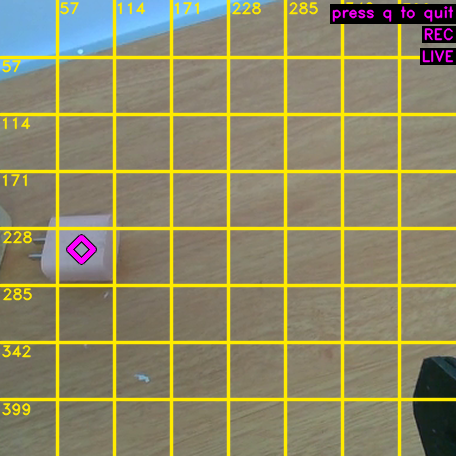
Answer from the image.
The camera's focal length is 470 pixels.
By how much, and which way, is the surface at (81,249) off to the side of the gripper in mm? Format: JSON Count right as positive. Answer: {"right_mm": -78}
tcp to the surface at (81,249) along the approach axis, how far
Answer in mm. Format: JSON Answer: {"value_mm": 183}
